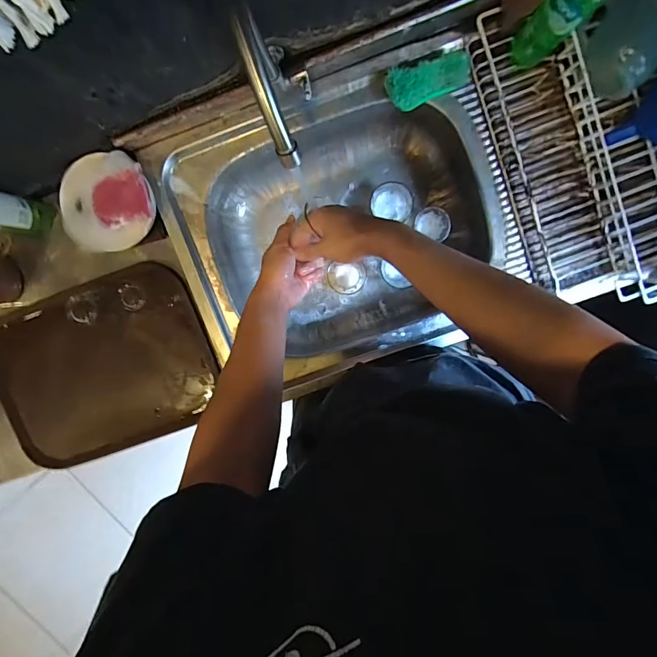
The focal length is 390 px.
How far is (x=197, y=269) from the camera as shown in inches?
26.22

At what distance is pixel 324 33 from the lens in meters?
0.528

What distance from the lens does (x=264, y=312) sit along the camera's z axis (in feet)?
1.666

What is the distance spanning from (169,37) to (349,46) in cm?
24.6

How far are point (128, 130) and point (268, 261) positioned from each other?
291mm

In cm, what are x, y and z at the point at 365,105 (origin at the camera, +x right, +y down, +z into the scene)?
(6.1, -36.3, 63.2)

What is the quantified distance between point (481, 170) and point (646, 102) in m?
0.248

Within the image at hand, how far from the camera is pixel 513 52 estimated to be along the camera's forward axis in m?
0.591

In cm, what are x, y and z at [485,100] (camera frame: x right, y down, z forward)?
(24.9, -36.2, 61.7)

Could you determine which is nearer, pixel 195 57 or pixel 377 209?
pixel 195 57

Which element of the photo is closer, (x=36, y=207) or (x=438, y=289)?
(x=438, y=289)

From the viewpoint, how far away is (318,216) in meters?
0.507

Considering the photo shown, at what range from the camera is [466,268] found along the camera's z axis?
0.389 meters

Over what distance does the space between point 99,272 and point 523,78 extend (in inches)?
30.76

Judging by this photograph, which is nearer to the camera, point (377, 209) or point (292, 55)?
point (292, 55)

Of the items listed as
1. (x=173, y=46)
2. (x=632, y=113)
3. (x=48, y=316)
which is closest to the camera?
(x=173, y=46)

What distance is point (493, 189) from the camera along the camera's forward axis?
2.114 feet

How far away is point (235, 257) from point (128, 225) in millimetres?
189

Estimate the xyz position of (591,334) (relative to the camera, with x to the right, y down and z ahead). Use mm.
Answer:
(211, 4, 311)

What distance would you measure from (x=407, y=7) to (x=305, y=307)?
501mm

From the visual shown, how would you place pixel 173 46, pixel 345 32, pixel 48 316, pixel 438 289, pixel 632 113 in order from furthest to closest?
pixel 48 316 → pixel 632 113 → pixel 345 32 → pixel 173 46 → pixel 438 289

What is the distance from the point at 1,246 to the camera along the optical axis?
664mm

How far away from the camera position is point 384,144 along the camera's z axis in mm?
745
